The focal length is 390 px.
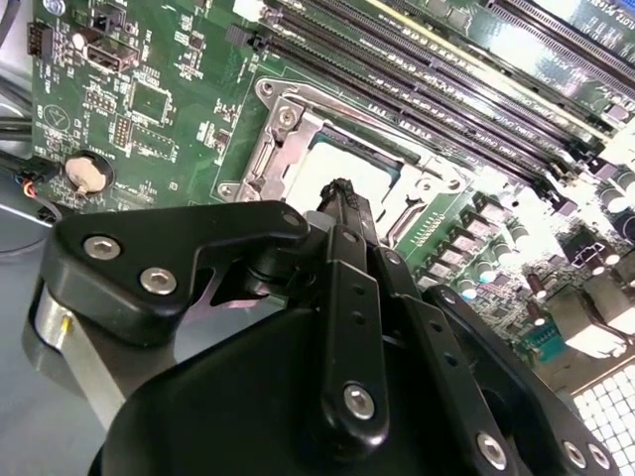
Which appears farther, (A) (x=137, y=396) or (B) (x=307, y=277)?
(B) (x=307, y=277)

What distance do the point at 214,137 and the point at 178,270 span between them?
118 mm

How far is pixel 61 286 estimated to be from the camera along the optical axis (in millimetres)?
72

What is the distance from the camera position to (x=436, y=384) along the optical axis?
0.077 meters

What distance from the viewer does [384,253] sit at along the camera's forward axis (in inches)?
5.10

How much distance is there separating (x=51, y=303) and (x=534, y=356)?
25.9 cm

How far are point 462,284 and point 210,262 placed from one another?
0.164 m

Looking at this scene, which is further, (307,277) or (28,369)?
(28,369)

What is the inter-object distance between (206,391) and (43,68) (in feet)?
0.591

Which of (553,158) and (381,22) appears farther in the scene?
(553,158)

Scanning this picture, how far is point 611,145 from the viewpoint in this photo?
0.150 meters

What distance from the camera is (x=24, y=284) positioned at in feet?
0.616

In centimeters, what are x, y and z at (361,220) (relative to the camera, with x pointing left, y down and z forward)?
(-1.7, -0.5, 14.8)

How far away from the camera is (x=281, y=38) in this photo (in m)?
0.151

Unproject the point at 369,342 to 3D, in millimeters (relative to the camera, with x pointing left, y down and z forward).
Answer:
(-11, 22, 79)

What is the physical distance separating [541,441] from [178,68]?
17.7 centimetres

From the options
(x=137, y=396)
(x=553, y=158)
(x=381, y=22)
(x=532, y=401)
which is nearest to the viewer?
(x=137, y=396)

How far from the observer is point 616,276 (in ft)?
0.655

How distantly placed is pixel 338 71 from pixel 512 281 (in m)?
0.148

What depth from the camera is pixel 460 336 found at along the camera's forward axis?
112 mm

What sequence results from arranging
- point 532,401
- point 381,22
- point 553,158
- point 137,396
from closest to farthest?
1. point 137,396
2. point 532,401
3. point 381,22
4. point 553,158

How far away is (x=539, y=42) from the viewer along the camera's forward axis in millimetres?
142

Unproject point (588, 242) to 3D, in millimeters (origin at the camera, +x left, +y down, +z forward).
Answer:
(-131, 4, 187)
